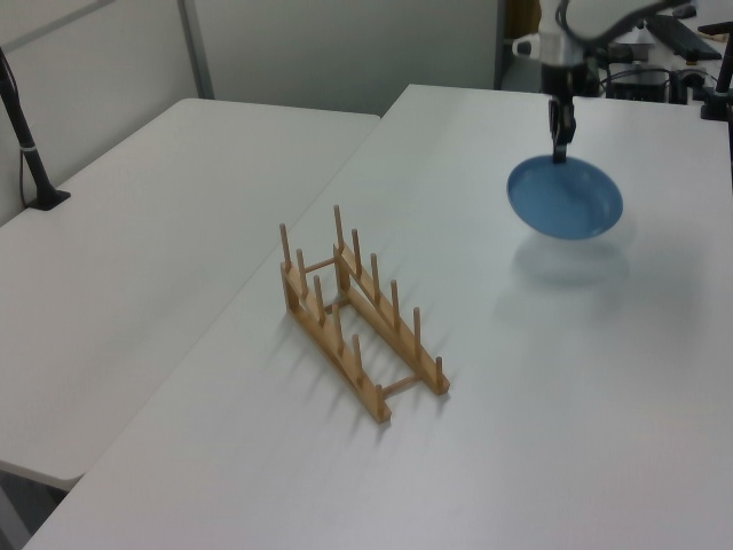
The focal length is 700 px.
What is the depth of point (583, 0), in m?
0.97
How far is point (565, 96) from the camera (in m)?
1.16
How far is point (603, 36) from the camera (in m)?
0.99
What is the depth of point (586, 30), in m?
0.99
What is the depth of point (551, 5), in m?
1.09
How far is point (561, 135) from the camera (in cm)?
118.9
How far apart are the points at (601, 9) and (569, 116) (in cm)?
23.0
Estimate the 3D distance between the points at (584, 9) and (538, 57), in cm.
18.8
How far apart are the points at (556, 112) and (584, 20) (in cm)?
23.2
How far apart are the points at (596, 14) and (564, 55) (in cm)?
15.2
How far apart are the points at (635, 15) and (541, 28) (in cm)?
20.1
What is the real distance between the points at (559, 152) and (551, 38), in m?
0.21
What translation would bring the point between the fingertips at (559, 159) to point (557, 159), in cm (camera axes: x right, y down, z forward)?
-0.7, 0.2, -1.2
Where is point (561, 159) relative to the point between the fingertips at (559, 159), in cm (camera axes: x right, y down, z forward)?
0.0, 0.3, -1.6
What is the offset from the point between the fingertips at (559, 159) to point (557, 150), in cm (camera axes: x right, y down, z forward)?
-0.9, -1.3, -1.9
